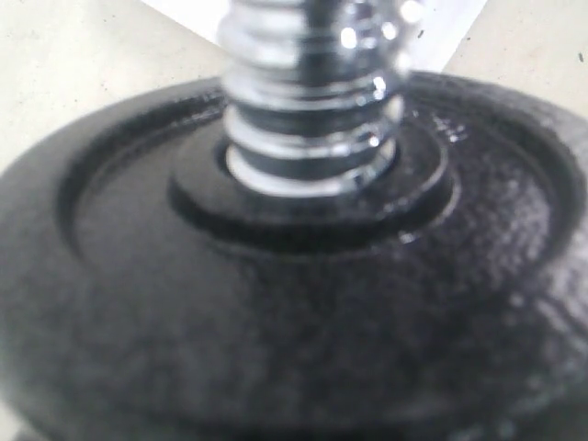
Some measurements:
What's the camera depth reading for the surface at <58, 38>? Round it.
0.29 m.

Range to the surface at <488, 50>? Round it.
0.24 m.

Estimate how far from the lens the surface at <90, 52> is. Round it.
0.28 m.

From where this photo was taken, how far away is the surface at <152, 37>? Round it.
0.27 m.

does the surface at <96, 28> exceed 0.1 m in distance from the camera
Reply YES or NO.
YES.

Depth estimate for the surface at <141, 64>, please. Round it.
0.27 m.

What is the distance between the camera and the surface at <181, 25>? Round it.
0.27 m.

